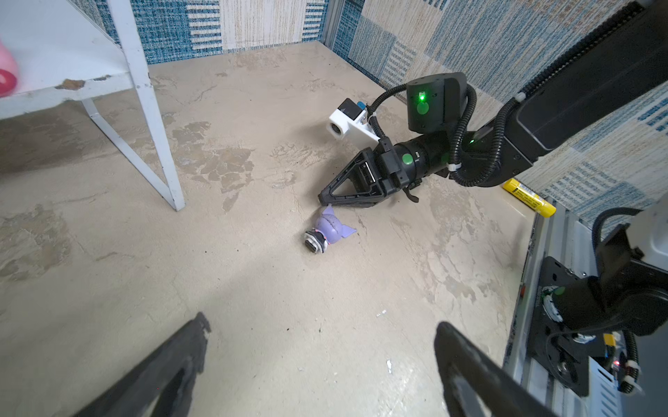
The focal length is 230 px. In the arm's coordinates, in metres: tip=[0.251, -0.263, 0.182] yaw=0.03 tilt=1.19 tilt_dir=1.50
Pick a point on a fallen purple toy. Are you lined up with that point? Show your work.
Fallen purple toy: at (327, 231)
Where the gripper would land if lowered vertically: (276, 382)
Error right in the image ≈ 0.045 m
Error up in the image ≈ 0.142 m
Image right, in the arm's axes = (cos(yaw), sin(yaw)) = (cos(0.03), sin(0.03)) = (1.000, 0.030)
Image up, in the arm's axes = (-sin(yaw), cos(yaw)) = (-0.030, 1.000)
Move = error right × image right + error up × image up = 0.045 × (1.000, 0.030) + 0.142 × (-0.030, 1.000) = (0.041, 0.143) m
Target = tip + move = (0.251, -0.263) + (0.041, 0.143) = (0.292, -0.120) m
Distance to move = √(0.041² + 0.143²) = 0.149 m
Lined up (within 0.02 m)? 0.149 ≥ 0.02, so no
